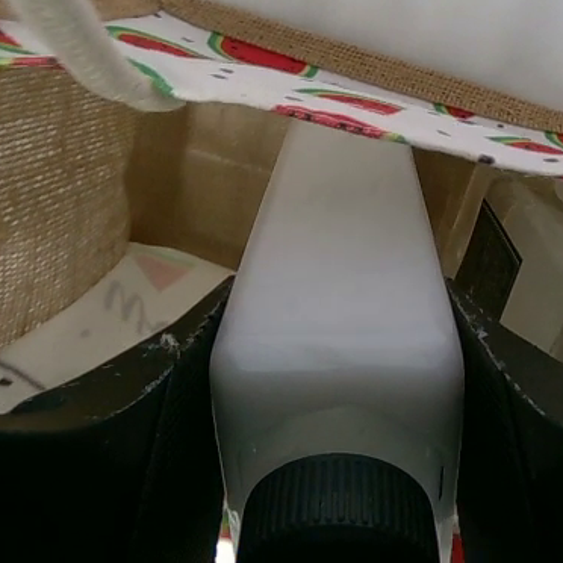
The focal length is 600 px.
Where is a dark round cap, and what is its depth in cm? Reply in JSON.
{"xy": [341, 509], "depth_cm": 8.6}
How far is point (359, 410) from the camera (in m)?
0.101
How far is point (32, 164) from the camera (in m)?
0.176
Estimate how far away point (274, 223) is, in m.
0.140
